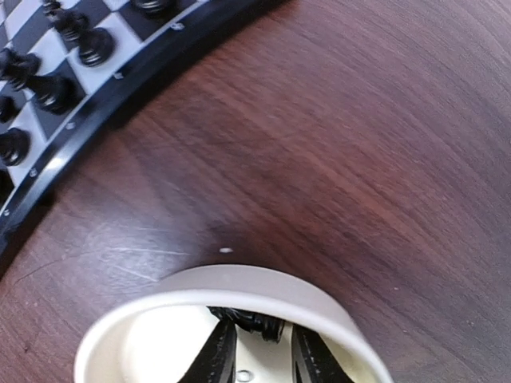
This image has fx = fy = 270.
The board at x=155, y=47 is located 12 cm from the end effector's fingertips.
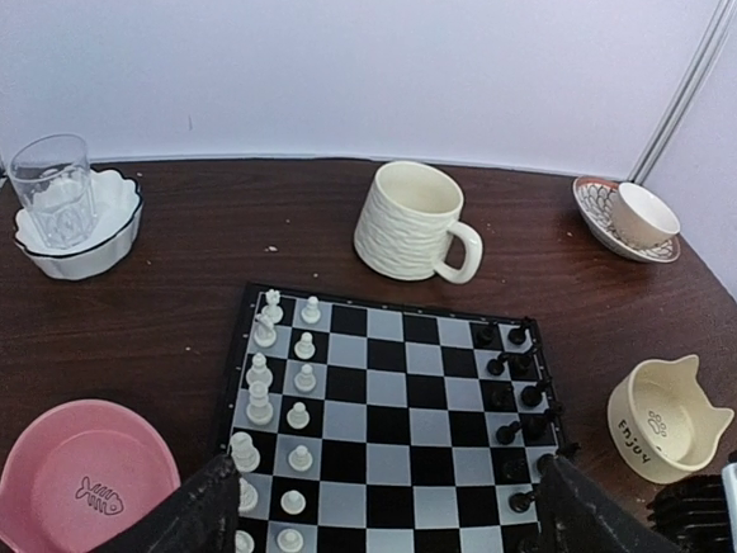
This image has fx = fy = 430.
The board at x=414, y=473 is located 21 cm from the end effector's fingertips.
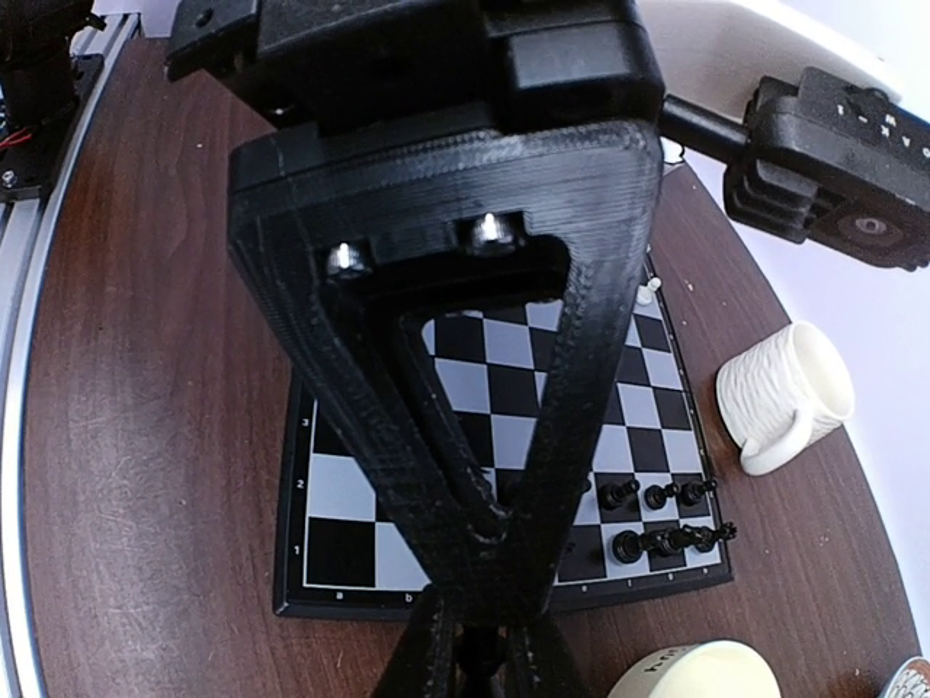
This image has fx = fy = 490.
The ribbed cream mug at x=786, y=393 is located 32 cm from the end effector's fingertips.
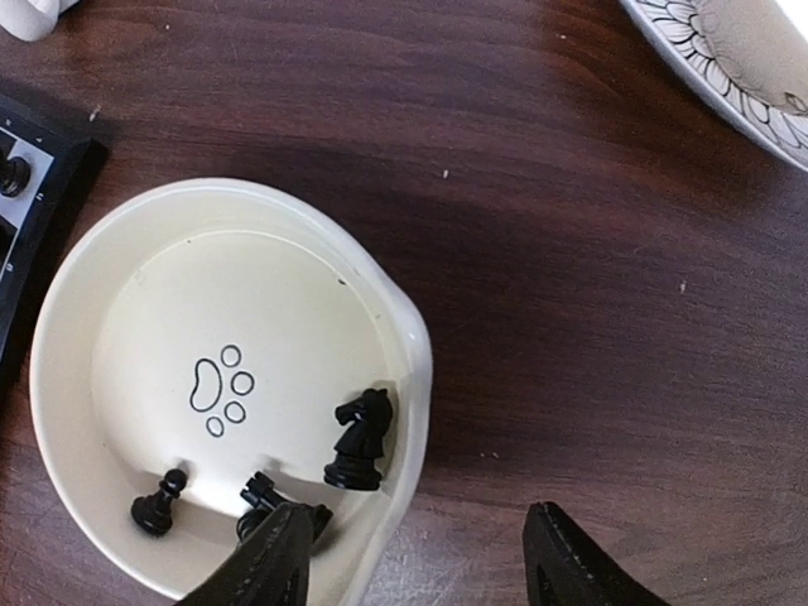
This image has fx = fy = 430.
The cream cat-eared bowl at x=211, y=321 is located 9 cm from the end effector's fingertips.
